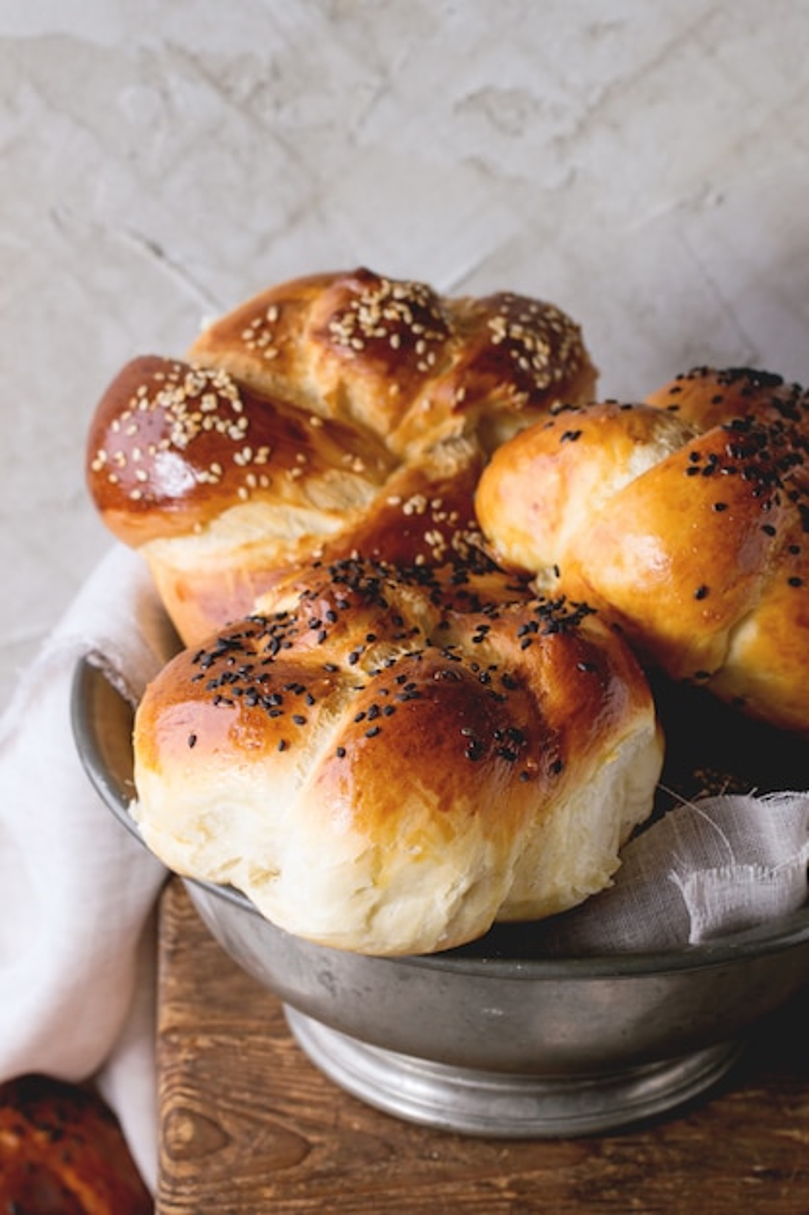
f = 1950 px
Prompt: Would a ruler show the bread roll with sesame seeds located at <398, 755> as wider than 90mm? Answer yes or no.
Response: Yes

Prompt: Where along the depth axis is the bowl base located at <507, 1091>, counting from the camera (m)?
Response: 0.49

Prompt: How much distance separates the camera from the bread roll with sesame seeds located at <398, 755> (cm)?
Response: 40

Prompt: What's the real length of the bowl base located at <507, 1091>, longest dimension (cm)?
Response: 10

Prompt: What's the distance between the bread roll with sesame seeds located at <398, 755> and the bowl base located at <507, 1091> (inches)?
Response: 5

